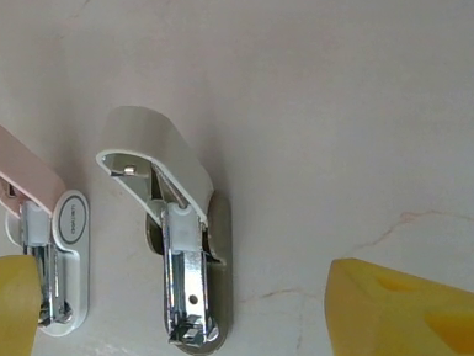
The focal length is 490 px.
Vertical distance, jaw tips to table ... 10.5 centimeters
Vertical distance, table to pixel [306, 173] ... 0.0 centimeters
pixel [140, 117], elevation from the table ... 6.6 centimeters
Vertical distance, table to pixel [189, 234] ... 2.1 centimeters
